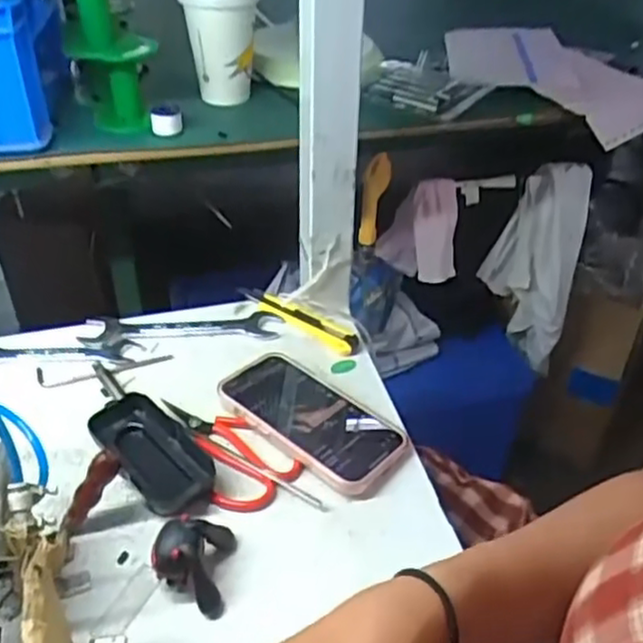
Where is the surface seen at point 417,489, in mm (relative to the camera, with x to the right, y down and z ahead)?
(69, 122, 516)

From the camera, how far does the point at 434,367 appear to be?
114.7 centimetres

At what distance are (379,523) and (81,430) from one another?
0.793ft

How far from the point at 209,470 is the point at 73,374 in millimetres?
175

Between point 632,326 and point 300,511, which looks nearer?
point 300,511

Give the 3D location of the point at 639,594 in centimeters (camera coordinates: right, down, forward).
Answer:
(11.7, 10.0, 26.1)

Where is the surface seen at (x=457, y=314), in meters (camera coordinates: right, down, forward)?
(0.228, -0.011, 1.180)

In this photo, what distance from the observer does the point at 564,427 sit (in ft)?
4.35

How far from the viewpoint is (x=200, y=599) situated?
44.4 cm

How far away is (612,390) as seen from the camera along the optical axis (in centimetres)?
121.5

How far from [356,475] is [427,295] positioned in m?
0.67

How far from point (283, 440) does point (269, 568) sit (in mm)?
97

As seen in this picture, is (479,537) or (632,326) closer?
(479,537)

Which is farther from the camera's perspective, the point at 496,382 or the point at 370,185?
the point at 496,382

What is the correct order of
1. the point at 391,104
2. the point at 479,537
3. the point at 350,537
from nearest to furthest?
the point at 350,537
the point at 479,537
the point at 391,104

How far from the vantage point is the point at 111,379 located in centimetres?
59.8

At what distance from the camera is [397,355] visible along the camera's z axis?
1117mm

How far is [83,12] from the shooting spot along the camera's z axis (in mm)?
632

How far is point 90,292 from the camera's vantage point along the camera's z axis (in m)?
1.72

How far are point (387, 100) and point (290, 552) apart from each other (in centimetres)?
46.6

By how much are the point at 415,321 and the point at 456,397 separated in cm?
14.0

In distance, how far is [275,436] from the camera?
540mm

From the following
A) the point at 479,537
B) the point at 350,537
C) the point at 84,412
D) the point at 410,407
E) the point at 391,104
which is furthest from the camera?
the point at 410,407
